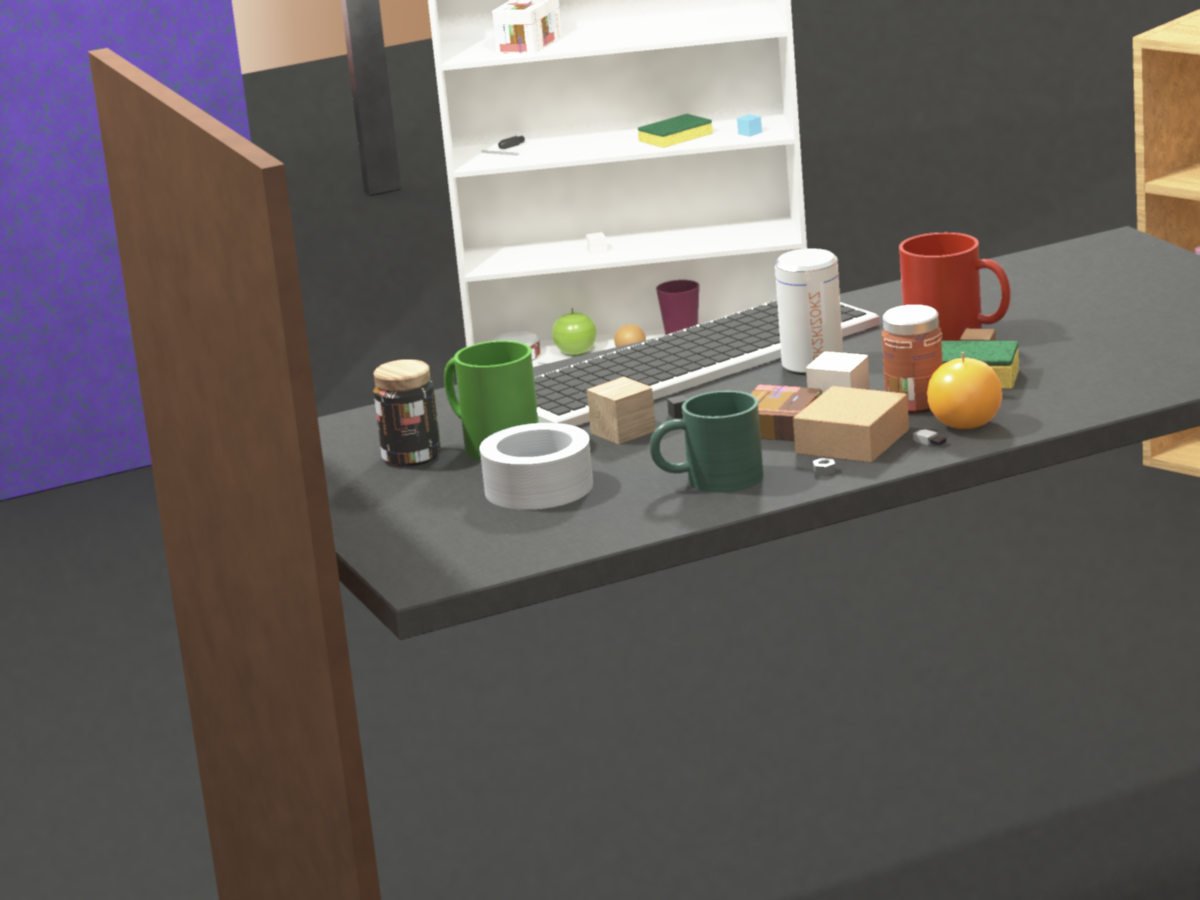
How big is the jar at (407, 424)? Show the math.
Real size ≈ 10.7 cm
Opposite edges: (400, 360), (413, 465)
Apparent size = √((413 − 400)² + (465 − 360)²) = 106 px
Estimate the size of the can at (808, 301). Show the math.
Real size ≈ 11.9 cm
Opposite edges: (805, 249), (812, 361)
Apparent size = √((812 − 805)² + (361 − 249)²) = 112 px
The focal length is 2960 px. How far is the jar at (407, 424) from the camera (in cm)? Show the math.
Distance from the camera = focal length × real size / apparent size = 2960 × 10.7 / 106 = 298.8 cm
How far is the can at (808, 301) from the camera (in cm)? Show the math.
Distance from the camera = focal length × real size / apparent size = 2960 × 11.9 / 112 = 314.5 cm
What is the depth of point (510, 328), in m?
5.315
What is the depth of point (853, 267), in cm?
559.0
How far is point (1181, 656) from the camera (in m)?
3.926
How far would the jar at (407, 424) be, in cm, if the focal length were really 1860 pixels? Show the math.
Distance from the camera = focal length × real size / apparent size = 1860 × 10.7 / 106 = 187.8 cm
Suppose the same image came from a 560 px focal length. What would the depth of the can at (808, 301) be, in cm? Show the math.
Distance from the camera = focal length × real size / apparent size = 560 × 11.9 / 112 = 59.5 cm
